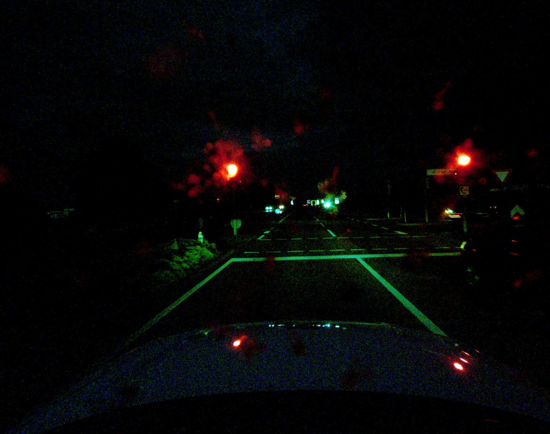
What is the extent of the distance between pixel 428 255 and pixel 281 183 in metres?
31.4

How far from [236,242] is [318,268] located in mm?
6277

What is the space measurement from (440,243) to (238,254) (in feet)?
24.2

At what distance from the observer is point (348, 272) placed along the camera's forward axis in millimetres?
6743

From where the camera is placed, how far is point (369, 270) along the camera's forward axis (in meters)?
6.90

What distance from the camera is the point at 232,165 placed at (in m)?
14.5

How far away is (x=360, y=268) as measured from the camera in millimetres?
7053

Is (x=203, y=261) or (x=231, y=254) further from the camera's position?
(x=231, y=254)

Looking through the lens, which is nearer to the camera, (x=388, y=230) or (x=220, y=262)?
(x=220, y=262)

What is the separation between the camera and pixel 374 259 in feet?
26.2

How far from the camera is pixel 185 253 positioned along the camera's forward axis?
8.00 meters

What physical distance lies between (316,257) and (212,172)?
33709 mm

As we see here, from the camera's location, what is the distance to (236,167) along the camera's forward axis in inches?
584

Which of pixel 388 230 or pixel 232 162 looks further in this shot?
pixel 388 230

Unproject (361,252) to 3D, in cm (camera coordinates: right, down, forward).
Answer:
(267, 107, 934)

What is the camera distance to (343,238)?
44.0 ft

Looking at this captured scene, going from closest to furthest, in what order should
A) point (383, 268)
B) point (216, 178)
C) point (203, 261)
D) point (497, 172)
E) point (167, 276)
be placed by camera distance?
1. point (167, 276)
2. point (383, 268)
3. point (203, 261)
4. point (497, 172)
5. point (216, 178)

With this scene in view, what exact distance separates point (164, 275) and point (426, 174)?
20235 mm

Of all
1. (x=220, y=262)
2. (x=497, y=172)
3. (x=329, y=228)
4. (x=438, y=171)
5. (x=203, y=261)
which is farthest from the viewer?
(x=438, y=171)

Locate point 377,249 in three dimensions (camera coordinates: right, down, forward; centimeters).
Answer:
(328, 104, 967)

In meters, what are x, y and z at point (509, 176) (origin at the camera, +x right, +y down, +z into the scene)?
(10.77, -1.82, 13.42)

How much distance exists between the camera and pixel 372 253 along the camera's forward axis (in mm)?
9091

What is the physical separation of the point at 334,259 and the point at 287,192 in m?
31.3
